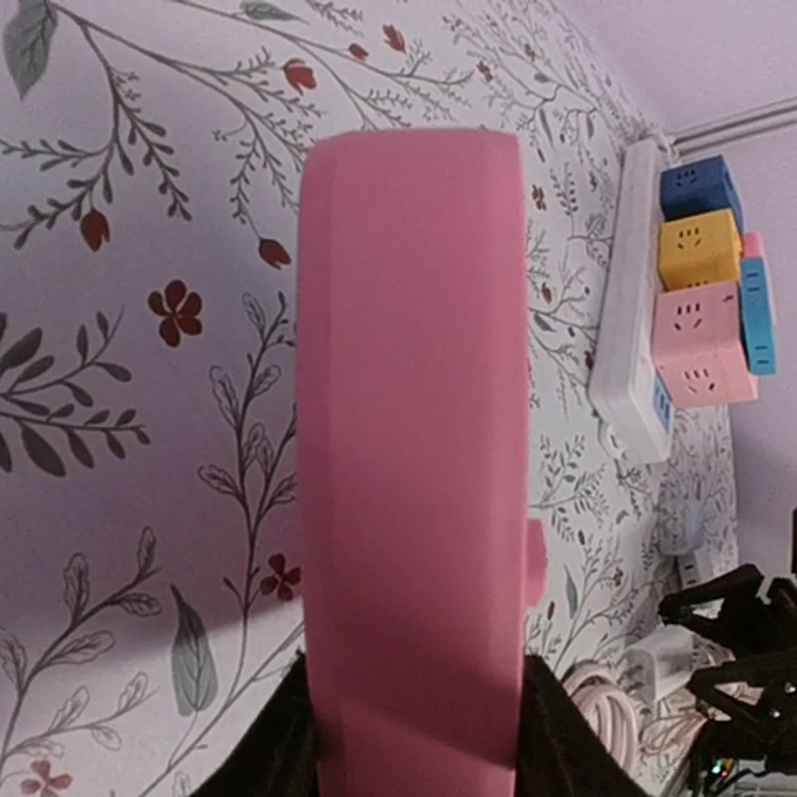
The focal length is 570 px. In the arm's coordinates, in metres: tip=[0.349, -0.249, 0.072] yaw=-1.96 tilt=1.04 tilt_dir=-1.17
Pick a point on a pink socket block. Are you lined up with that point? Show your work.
Pink socket block: at (698, 352)
Spot straight below the gripper: (227, 622)
Gap right in the picture ≈ 0.258 m
Gap up in the picture ≈ 0.119 m
Picture right, in the arm's axes = (cos(yaw), sin(yaw)) = (cos(-1.96), sin(-1.96)) = (-0.379, -0.925)
Picture up, in the arm's axes = (-sin(yaw), cos(yaw)) = (0.925, -0.379)
Move = gap right × picture right + gap up × picture up = 0.258 × (-0.379, -0.925) + 0.119 × (0.925, -0.379) = (0.012, -0.284) m
Goal = tip + move = (0.349, -0.249) + (0.012, -0.284) = (0.361, -0.533) m
Length of the move = √(0.012² + (-0.284)²) = 0.284 m
Lined up (within 0.02 m)? 0.284 ≥ 0.02, so no
